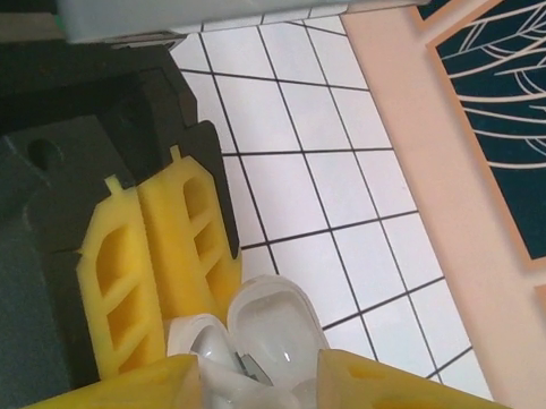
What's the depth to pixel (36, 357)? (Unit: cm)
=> 7.4 centimetres
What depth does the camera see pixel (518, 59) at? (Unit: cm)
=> 56.0 centimetres
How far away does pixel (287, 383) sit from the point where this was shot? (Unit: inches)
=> 4.5 inches
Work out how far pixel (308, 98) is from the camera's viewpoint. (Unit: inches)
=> 23.4 inches
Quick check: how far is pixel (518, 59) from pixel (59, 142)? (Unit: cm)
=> 61.2 centimetres
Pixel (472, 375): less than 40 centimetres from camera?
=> no
